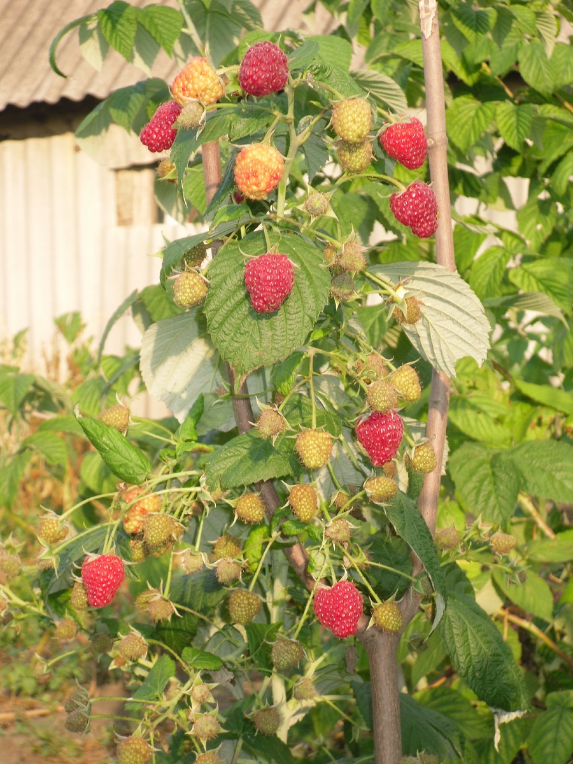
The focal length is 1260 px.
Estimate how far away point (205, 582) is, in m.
0.691
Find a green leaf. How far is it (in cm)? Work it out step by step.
Position in the image: (252, 325)
Opposite edges: (225, 359), (305, 240)
Size in pixels = sqrt((305 - 225)^2 + (359 - 240)^2) = 143 px
Real size ≈ 6.1 cm
Distance = focal length * real size / size in pixels = 1260 * 6.1 / 143 = 53.7 cm
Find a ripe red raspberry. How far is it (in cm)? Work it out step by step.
Position in the image: (339, 608)
Opposite edges: (336, 583), (343, 636)
Size in pixels = sqrt((343 - 336)^2 + (636 - 583)^2) = 53 px
Real size ≈ 2.4 cm
Distance = focal length * real size / size in pixels = 1260 * 2.4 / 53 = 57.1 cm
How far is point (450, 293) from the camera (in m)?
0.590
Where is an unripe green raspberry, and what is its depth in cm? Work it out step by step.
Position in the image: (352, 120)
Opposite edges: (351, 142), (353, 98)
Size in pixels = sqrt((353 - 351)^2 + (142 - 98)^2) = 44 px
Real size ≈ 1.9 cm
Distance = focal length * real size / size in pixels = 1260 * 1.9 / 44 = 54.4 cm
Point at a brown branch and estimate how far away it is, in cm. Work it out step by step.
Position in the image: (245, 401)
Opposite edges: (202, 148), (306, 587)
Size in pixels = sqrt((306 - 202)^2 + (587 - 148)^2) = 451 px
Real size ≈ 21.5 cm
Distance = focal length * real size / size in pixels = 1260 * 21.5 / 451 = 60.1 cm
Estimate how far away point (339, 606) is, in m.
0.555
